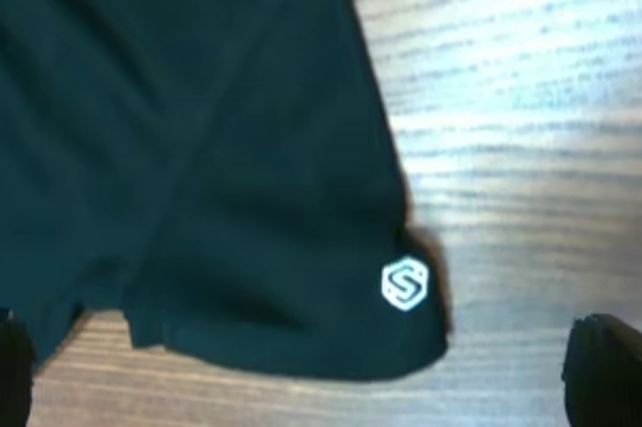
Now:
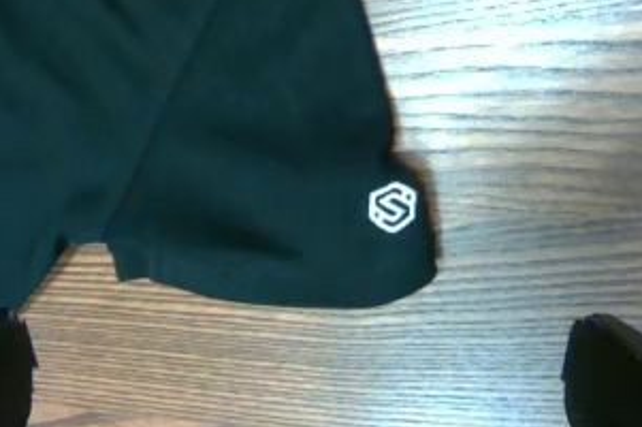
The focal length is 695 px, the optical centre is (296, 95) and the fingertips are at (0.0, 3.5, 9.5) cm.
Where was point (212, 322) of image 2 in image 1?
[224, 393]
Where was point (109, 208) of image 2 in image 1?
[126, 276]
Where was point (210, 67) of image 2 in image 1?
[227, 140]
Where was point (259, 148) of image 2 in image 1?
[273, 220]
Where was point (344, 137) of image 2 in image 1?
[357, 212]
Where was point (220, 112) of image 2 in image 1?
[237, 184]
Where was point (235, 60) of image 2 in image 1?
[252, 135]
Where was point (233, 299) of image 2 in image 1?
[246, 369]
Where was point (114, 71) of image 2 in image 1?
[134, 142]
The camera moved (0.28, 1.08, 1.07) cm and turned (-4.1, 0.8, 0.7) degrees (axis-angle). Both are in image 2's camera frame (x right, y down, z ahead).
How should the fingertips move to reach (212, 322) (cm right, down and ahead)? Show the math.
Same point in image 1: (224, 393)
Lens distortion: small, but the shift is too small to rely on once the turn is undone
Estimated depth ≈ 31.1 cm
Right of the camera = (x - centre x) × depth / focal length = (212 - 296) × 31.1 / 695 = -3.8 cm
Down from the camera = (y - centre y) × depth / focal length = (322 - 95) × 31.1 / 695 = 10.2 cm
From the fingertips = (right, down, depth) - fingertips = (-3.8, 10.2, 31.1) - (0.0, 3.5, 9.5) = (-3.8, 6.7, 21.6) cm
Between the fingers? no
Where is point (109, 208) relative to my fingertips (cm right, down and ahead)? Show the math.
Same point in image 1: (126, 276)
Lens distortion: small, but the shift is too small to rely on once the turn is undone
Estimated depth ≈ 32.3 cm
Right of the camera = (x - centre x) × depth / focal length = (109 - 296) × 32.3 / 695 = -8.7 cm
Down from the camera = (y - centre y) × depth / focal length = (208 - 95) × 32.3 / 695 = 5.3 cm
From the fingertips = (right, down, depth) - fingertips = (-8.7, 5.3, 32.3) - (0.0, 3.5, 9.5) = (-8.7, 1.8, 22.8) cm
Between the fingers? no
